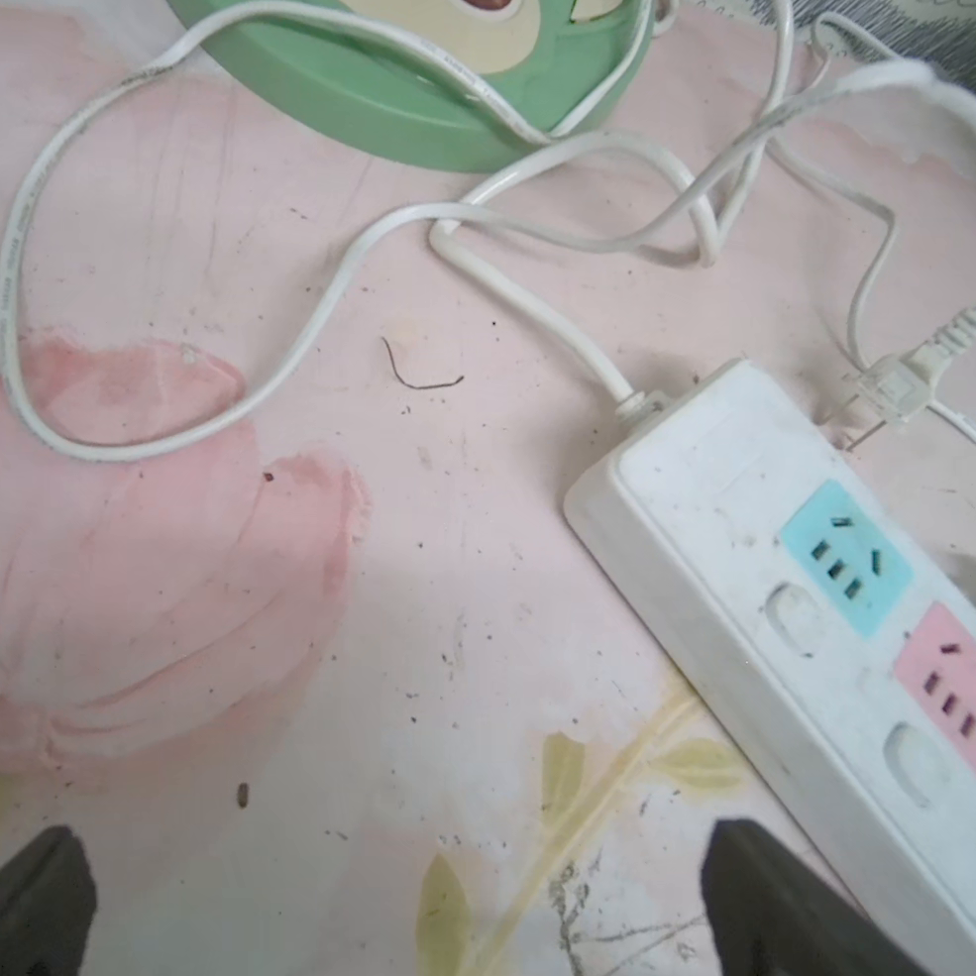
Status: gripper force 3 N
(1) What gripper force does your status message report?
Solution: 3 N
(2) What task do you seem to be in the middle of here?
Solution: Possibly handling a plug or cord
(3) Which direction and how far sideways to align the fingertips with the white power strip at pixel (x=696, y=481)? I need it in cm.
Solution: right 8
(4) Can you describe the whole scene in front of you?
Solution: A white object with coloured socket panels lies on a pale pink surface with a worn floral pattern. White cords loop across the surface, and a plug with bare metal prongs rests nearby. Part of a round green object is at the top, and two dark gripper tips show at the bottom.
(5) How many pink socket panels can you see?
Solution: One
